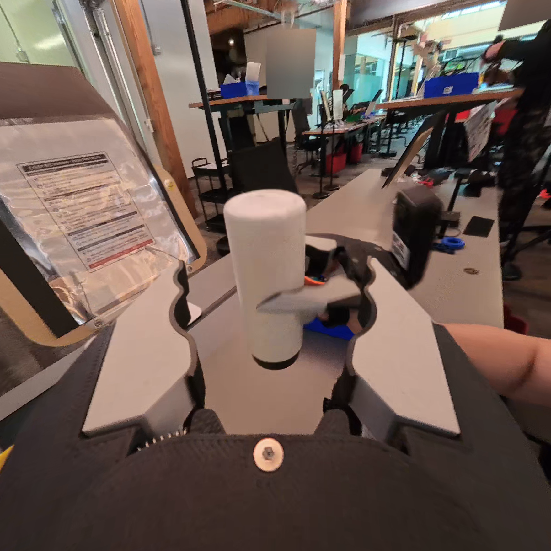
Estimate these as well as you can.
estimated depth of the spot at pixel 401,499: 44 millimetres.
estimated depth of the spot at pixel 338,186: 3983 millimetres.
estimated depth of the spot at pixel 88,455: 53 millimetres.
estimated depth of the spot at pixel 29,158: 378 millimetres.
